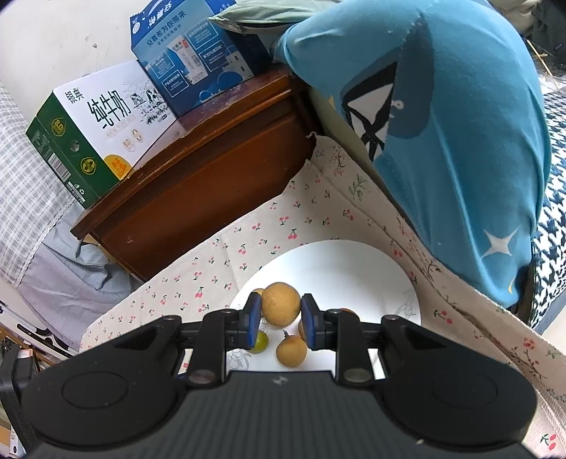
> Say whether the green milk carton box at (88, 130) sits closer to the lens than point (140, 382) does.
no
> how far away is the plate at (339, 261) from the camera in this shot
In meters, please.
0.272
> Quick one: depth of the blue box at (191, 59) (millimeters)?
438
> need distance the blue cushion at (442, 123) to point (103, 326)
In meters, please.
0.570
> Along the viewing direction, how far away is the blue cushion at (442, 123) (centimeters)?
8.8
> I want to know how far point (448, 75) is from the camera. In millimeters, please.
71
